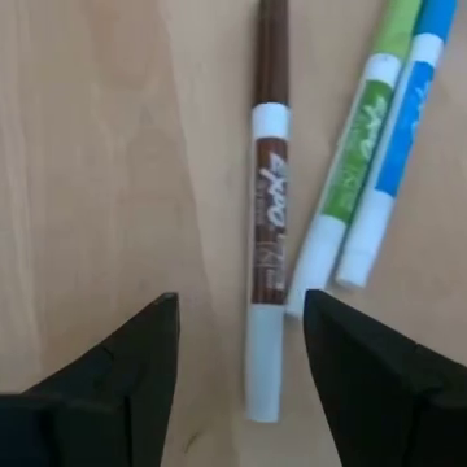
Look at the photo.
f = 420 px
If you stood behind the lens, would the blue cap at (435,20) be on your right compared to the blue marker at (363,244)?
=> Yes.
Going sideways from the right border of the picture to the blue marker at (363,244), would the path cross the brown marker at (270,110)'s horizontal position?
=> No.
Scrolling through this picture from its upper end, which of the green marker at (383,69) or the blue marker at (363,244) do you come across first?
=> The green marker.
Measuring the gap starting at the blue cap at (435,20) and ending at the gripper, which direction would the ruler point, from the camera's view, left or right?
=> Left.
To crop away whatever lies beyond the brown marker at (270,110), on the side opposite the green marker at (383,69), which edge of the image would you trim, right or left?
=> Left.
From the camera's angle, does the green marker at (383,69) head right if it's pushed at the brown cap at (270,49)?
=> No.
